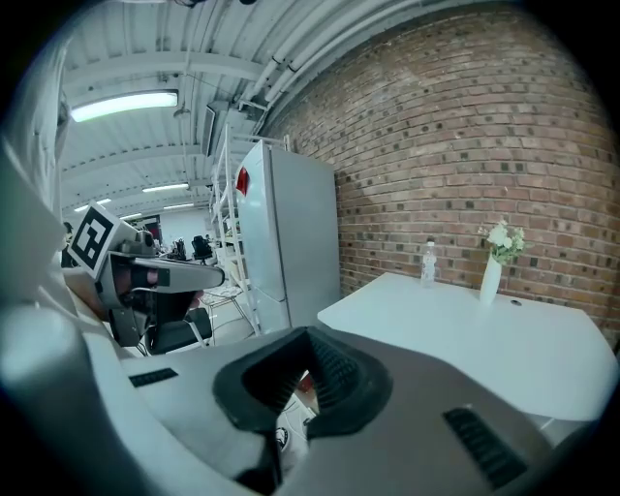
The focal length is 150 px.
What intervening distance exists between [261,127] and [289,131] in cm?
64.8

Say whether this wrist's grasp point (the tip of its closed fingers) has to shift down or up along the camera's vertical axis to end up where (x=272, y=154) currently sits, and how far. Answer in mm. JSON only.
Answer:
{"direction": "up", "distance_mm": 539}

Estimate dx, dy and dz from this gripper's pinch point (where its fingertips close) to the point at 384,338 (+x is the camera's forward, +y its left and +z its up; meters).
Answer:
(0.268, -0.233, -0.208)

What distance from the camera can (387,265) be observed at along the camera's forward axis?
2.807ft

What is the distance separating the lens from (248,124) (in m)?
1.53

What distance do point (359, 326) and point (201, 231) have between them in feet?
18.48

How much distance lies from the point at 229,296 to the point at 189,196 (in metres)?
4.72

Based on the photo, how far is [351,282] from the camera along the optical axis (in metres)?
1.10

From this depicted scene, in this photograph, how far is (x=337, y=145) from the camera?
93.9cm

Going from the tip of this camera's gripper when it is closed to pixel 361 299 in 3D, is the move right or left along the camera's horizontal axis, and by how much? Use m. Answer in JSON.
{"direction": "right", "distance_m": 0.237}

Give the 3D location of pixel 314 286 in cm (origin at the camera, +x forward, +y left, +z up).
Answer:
(92.7, -3.4, -22.2)

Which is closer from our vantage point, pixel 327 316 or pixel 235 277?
pixel 327 316

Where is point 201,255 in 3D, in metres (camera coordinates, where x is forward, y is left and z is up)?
(3.976, 3.375, -0.103)

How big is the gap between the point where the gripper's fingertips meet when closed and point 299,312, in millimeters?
827

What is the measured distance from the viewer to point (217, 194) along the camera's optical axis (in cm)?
166.6

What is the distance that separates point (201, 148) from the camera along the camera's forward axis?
6.123 feet

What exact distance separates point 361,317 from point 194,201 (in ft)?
17.84

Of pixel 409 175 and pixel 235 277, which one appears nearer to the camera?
pixel 409 175

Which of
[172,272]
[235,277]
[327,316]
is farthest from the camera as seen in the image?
[235,277]

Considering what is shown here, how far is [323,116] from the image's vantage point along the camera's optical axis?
95.8 cm

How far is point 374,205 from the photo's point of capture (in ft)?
2.77

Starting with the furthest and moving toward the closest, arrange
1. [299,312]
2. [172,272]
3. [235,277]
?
[235,277] > [299,312] > [172,272]

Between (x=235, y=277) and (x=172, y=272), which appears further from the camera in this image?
(x=235, y=277)

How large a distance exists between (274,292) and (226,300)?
735 millimetres

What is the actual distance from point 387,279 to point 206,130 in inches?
108.42

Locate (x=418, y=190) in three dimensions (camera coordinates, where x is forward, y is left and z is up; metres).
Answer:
(0.625, -0.573, 0.321)

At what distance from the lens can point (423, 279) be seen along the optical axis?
0.59 meters
